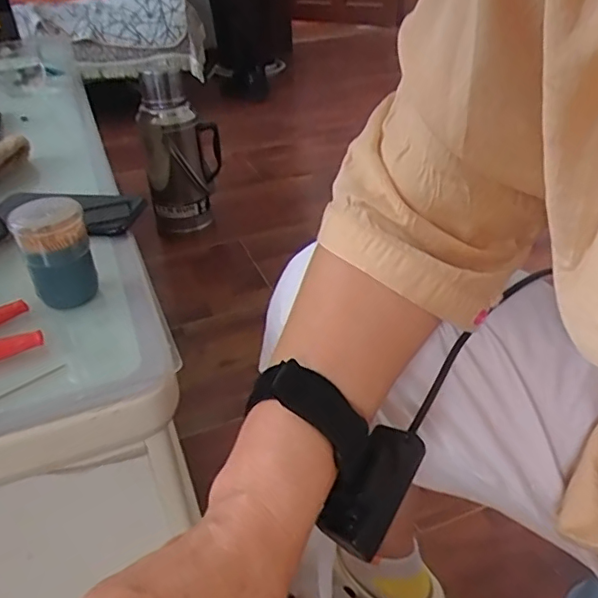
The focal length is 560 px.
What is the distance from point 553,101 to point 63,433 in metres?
0.323

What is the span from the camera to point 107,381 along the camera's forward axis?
0.363 metres

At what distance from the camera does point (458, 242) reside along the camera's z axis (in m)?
0.315

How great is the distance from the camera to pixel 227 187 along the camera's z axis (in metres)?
1.571

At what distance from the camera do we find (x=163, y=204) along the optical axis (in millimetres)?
1393

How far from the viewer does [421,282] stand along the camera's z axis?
316 mm

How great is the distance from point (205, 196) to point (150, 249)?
0.643 ft

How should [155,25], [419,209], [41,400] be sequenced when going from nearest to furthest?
1. [419,209]
2. [41,400]
3. [155,25]

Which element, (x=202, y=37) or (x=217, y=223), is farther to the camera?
(x=202, y=37)

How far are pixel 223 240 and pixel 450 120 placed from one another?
123.9 centimetres

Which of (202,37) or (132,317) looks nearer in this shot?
(132,317)

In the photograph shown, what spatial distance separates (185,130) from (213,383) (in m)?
0.656

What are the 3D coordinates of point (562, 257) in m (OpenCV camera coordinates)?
(0.137, -0.022, 0.291)

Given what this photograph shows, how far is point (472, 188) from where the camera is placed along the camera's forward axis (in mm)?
292

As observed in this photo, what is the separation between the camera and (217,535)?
0.250 meters

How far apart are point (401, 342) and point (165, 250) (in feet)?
3.821

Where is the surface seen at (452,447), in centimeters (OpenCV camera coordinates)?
(11.1, 10.7, 40.4)

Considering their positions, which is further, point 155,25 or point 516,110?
point 155,25

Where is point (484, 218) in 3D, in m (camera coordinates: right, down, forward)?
(0.101, -0.044, 0.306)

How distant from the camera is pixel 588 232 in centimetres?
26.7

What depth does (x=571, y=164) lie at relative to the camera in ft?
0.797

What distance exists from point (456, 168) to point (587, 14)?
94mm

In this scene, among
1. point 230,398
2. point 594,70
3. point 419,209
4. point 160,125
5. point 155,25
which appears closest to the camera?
point 594,70
